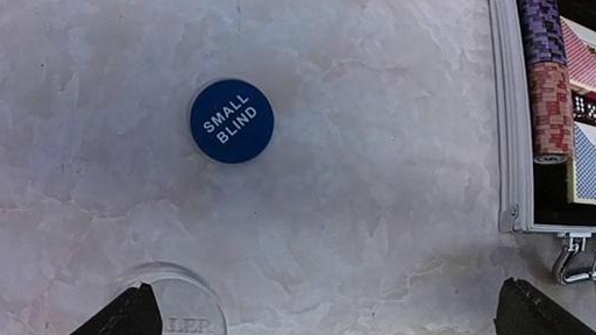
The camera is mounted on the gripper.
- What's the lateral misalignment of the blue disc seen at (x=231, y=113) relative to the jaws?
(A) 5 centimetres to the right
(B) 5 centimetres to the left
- B
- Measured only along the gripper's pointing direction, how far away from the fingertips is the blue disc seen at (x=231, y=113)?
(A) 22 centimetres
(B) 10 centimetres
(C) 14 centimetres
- C
